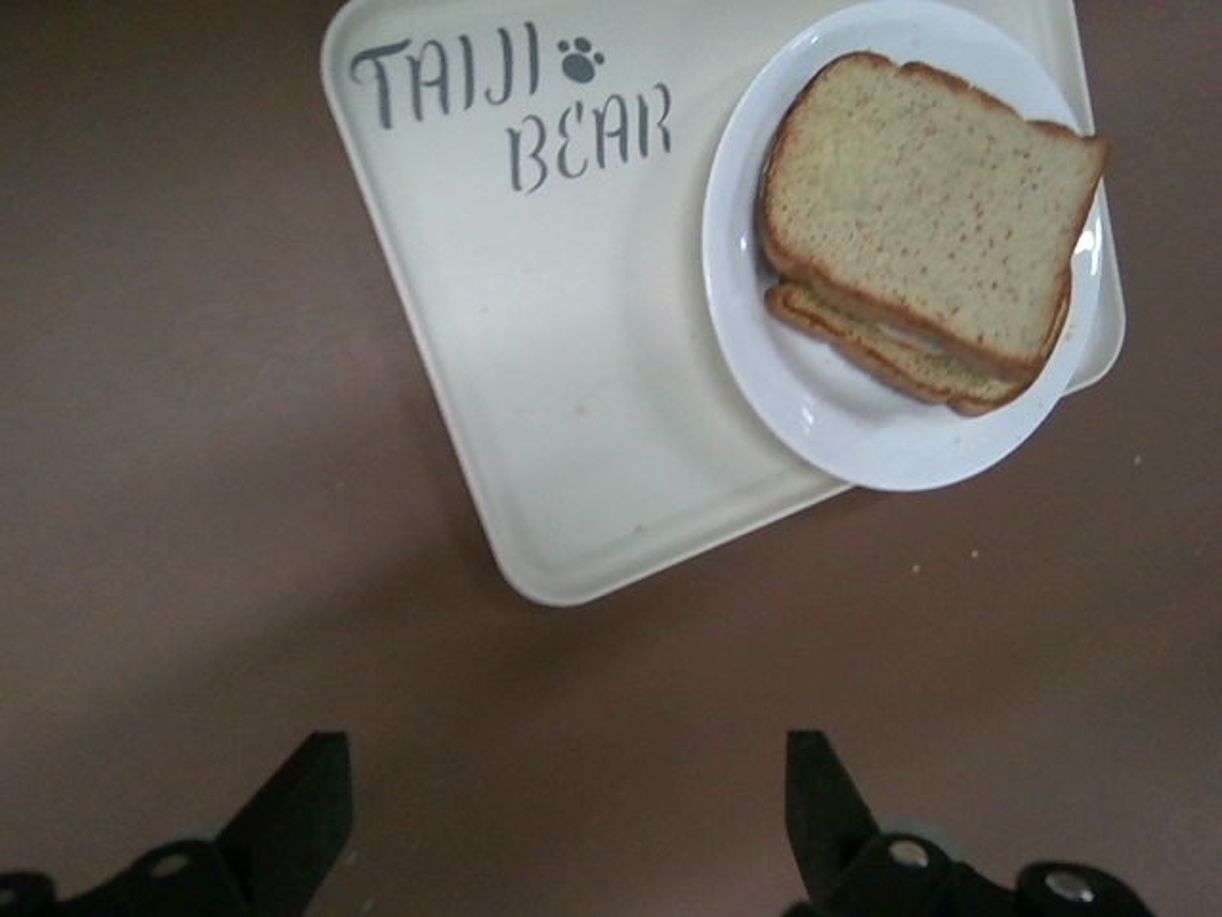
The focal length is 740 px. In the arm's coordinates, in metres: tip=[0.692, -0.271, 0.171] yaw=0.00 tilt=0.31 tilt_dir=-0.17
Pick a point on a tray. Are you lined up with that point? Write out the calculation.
Tray: pixel (573, 383)
Going straight down, the gripper lands at: (474, 557)
Offset right in the image ≈ 0.048 m
Offset up in the image ≈ 0.076 m
Image right, in the arm's axes = (cos(yaw), sin(yaw)) = (cos(0.00), sin(0.00)) = (1.000, 0.000)
Image up, in the arm's axes = (-sin(yaw), cos(yaw)) = (0.000, 1.000)
Move = offset right · image right + offset up · image up = 0.048 · (1.000, 0.000) + 0.076 · (0.000, 1.000) = (0.048, 0.076) m
Target = tip + move = (0.692, -0.271) + (0.048, 0.076) = (0.740, -0.195) m
Length of the move = √(0.048² + 0.076²) = 0.090 m
Lined up (within 0.02 m)? 0.090 ≥ 0.02, so no
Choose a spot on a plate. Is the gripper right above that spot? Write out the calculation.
Plate: pixel (802, 383)
Going straight down, the gripper lands at: (474, 557)
Offset right in the image ≈ 0.155 m
Offset up in the image ≈ 0.073 m
Image right, in the arm's axes = (cos(yaw), sin(yaw)) = (cos(0.00), sin(0.00)) = (1.000, 0.000)
Image up, in the arm's axes = (-sin(yaw), cos(yaw)) = (0.000, 1.000)
Move = offset right · image right + offset up · image up = 0.155 · (1.000, 0.000) + 0.073 · (0.000, 1.000) = (0.155, 0.073) m
Target = tip + move = (0.692, -0.271) + (0.155, 0.073) = (0.847, -0.198) m
Length of the move = √(0.155² + 0.073²) = 0.171 m
Lined up (within 0.02 m)? 0.171 ≥ 0.02, so no
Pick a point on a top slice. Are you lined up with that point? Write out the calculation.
Top slice: pixel (927, 201)
Going straight down, the gripper lands at: (474, 557)
Offset right in the image ≈ 0.191 m
Offset up in the image ≈ 0.149 m
Image right, in the arm's axes = (cos(yaw), sin(yaw)) = (cos(0.00), sin(0.00)) = (1.000, 0.000)
Image up, in the arm's axes = (-sin(yaw), cos(yaw)) = (0.000, 1.000)
Move = offset right · image right + offset up · image up = 0.191 · (1.000, 0.000) + 0.149 · (0.000, 1.000) = (0.191, 0.149) m
Target = tip + move = (0.692, -0.271) + (0.191, 0.149) = (0.883, -0.122) m
Length of the move = √(0.191² + 0.149²) = 0.242 m
Lined up (within 0.02 m)? 0.242 ≥ 0.02, so no
